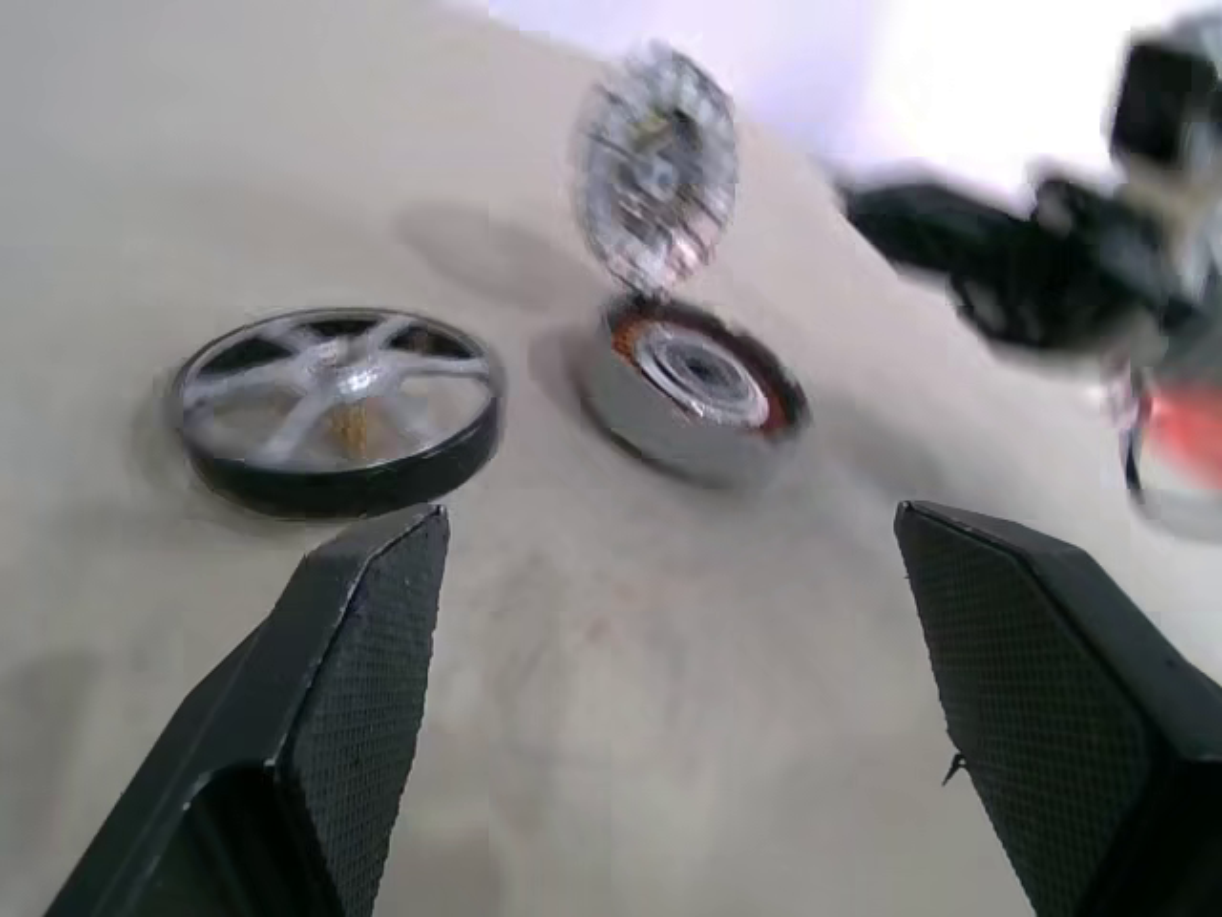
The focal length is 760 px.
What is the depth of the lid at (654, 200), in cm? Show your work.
Real size ~ 9.1 cm
Edge pixels: (654, 42), (654, 291)
Apparent size = 291 - 42 = 249 px
Distance = focal length * real size / apparent size = 760 * 9.1 / 249 = 27.8 cm
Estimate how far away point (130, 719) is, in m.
0.134
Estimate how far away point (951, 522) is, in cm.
9.0
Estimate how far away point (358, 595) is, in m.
0.072
